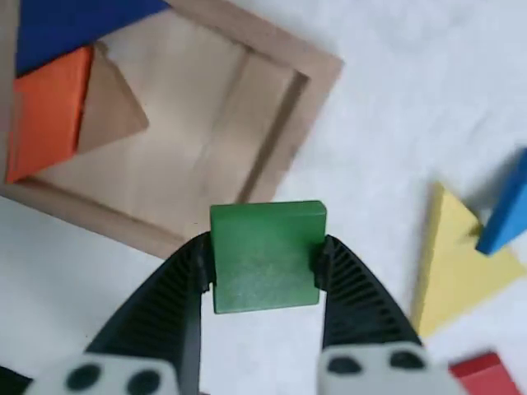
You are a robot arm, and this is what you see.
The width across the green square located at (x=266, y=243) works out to 3.4 cm.
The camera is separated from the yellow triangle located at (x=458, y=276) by 18.5 cm.
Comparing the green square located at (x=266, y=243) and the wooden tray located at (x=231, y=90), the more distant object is the wooden tray.
